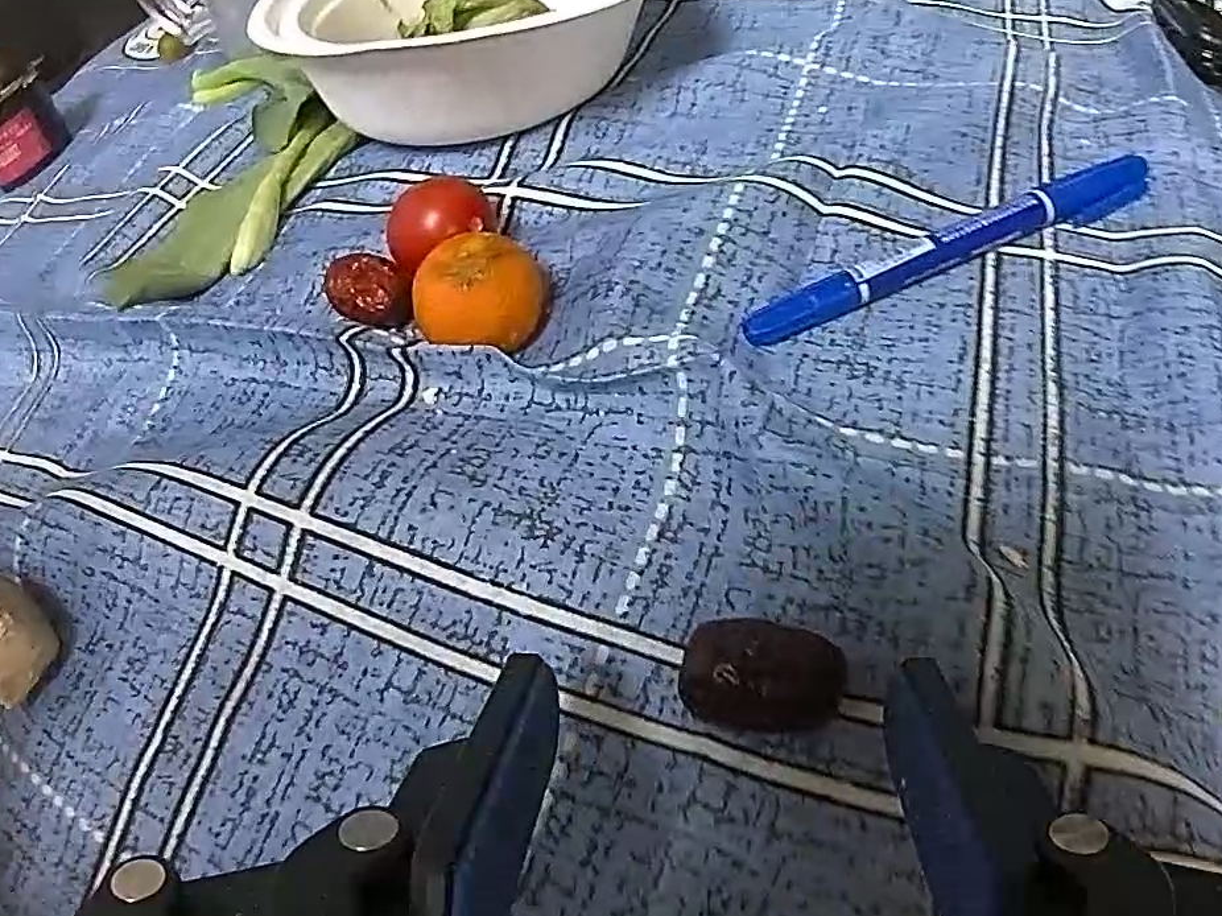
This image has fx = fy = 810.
Comparing the blue pen at (948,250) with the dark brown date at (763,676), the object at greater depth is the blue pen.
The blue pen at (948,250) lies at a distance from the red date at (367,289) of about fifteen centimetres.
A string stretched from the tomato at (440,221) to the dark brown date at (763,676) would measure fourteen centimetres.
